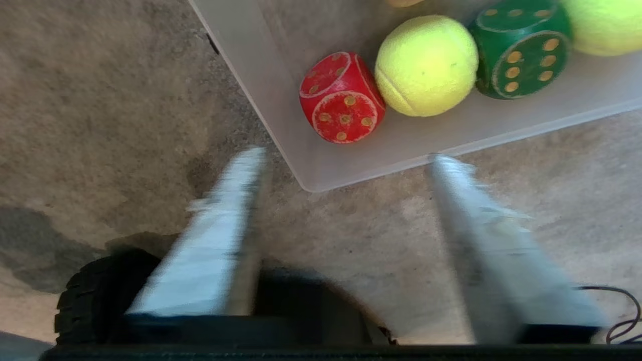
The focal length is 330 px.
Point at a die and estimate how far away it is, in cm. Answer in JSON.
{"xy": [339, 97], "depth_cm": 21.9}
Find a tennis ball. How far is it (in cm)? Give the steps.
Location: (427, 58)
Opposite edges: (405, 22), (448, 109)
Size in pixels = √((448 - 405)² + (109 - 22)²) = 97 px
Physical size ≈ 6.4 cm
Distance = focal length × physical size / size in pixels = 330 × 6.4 / 97 = 21.8 cm
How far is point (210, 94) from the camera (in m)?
0.273
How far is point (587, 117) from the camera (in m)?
0.206
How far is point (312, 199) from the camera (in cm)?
37.5
